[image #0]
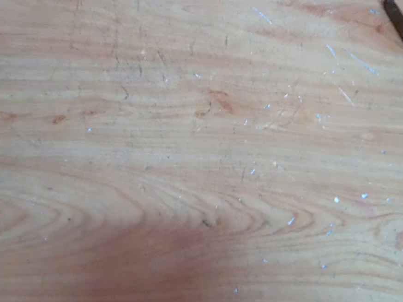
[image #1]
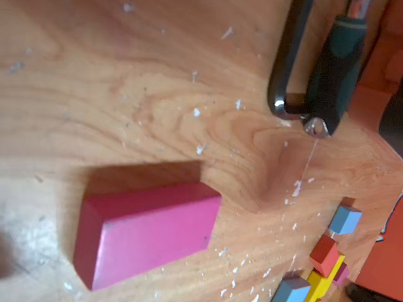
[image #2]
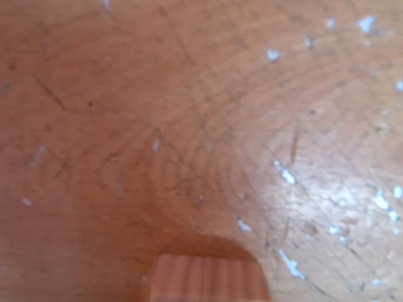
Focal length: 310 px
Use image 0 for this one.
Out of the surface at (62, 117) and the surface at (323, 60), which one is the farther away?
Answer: The surface at (323, 60)
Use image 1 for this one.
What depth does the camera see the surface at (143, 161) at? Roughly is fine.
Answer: About 12 centimeters
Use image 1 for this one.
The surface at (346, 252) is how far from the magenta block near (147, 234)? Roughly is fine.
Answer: About 47 centimeters
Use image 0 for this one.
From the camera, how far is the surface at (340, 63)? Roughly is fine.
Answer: About 25 centimeters
